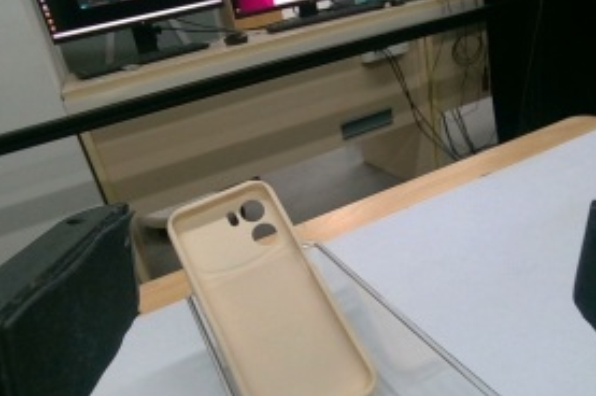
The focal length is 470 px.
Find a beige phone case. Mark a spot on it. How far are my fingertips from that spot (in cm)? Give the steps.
Where the fingertips would meet: at (344, 222), depth ≈ 11.4 cm
Beige phone case: at (302, 371), depth ≈ 29.3 cm
Forward = object depth − fingertip depth = 29.3 − 11.4 = 17.9 cm
Right of the fingertips ≈ -1.1 cm
Down from the fingertips ≈ 10.6 cm
Straight-line distance = √(forward² + right² + down²) = √(17.9² + (-1.1)² + 10.6²) = 20.8 cm
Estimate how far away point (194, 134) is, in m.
1.463
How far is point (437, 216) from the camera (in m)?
0.489
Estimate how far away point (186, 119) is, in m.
1.435
